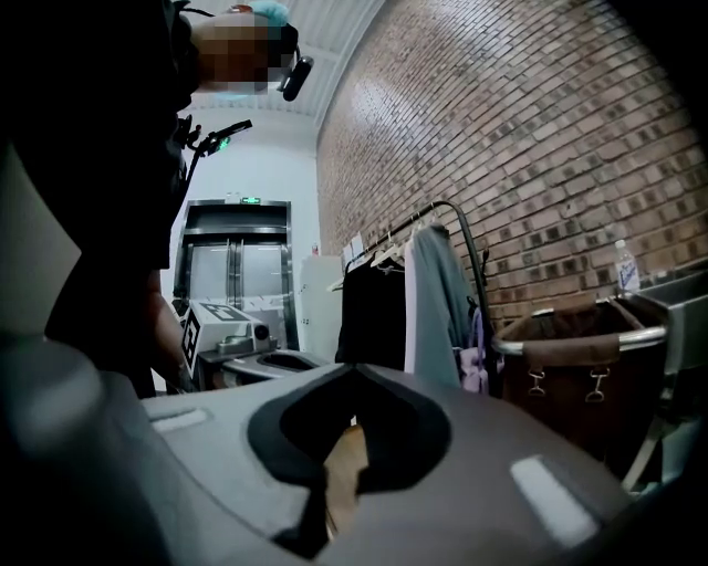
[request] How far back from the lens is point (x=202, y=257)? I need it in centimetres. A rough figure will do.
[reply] 222 centimetres
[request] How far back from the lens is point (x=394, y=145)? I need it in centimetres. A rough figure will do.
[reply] 105 centimetres
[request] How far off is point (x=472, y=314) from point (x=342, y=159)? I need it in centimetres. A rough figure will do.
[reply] 233 centimetres
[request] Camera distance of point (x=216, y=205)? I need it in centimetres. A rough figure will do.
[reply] 217 centimetres
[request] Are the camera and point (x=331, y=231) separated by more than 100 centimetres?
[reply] yep
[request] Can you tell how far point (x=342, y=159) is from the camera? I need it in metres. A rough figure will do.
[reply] 1.92 metres
